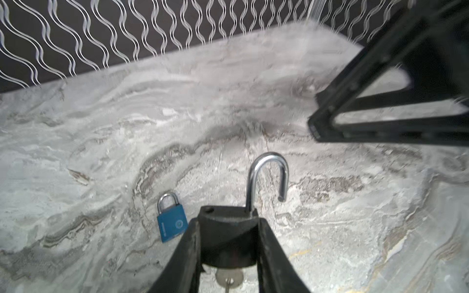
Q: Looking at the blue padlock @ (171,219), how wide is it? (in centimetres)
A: 3.9
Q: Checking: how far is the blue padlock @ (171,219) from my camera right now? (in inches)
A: 9.2
